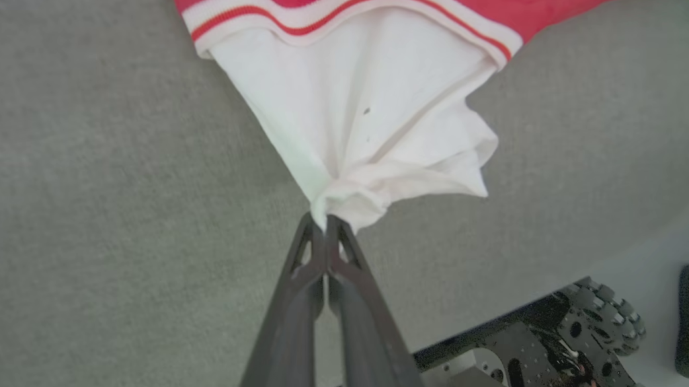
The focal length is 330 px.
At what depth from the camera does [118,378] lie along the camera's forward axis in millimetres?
148

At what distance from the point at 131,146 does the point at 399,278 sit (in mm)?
144

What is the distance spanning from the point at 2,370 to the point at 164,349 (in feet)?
0.232

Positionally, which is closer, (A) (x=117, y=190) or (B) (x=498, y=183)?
(A) (x=117, y=190)

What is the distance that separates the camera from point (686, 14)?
0.659ft

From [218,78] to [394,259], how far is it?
0.409 ft

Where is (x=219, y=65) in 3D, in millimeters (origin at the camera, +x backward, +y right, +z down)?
(-133, -53, -55)

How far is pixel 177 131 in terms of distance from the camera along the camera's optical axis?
5.25 inches

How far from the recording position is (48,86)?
0.119 metres

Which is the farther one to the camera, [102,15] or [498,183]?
[498,183]

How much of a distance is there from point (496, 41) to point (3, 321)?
264mm

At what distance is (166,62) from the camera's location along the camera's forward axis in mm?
128

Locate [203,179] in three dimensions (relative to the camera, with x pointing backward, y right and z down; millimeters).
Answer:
(-140, -61, -6)

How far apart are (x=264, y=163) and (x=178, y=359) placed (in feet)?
0.332

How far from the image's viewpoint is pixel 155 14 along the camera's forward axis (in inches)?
4.91

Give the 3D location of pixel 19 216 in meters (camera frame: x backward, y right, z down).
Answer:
(-0.125, -0.134, 0.010)

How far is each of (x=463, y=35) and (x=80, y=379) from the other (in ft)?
0.803

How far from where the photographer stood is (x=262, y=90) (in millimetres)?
132

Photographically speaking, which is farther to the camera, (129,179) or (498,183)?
(498,183)

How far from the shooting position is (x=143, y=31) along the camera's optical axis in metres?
0.125

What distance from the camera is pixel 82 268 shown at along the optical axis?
0.442 feet
